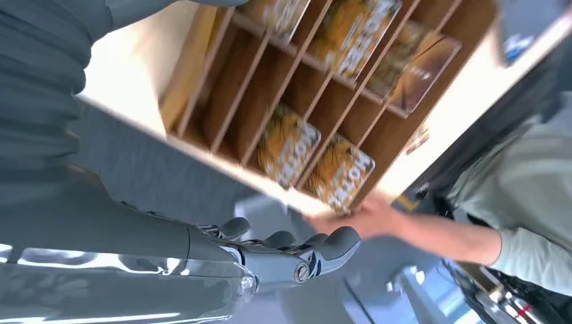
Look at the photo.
| distance from camera to the surface at (336,198) | 24.4 cm |
| viewer distance to the surface at (439,41) | 19.5 cm |
| the surface at (419,50) depth from viewpoint | 20.2 cm |
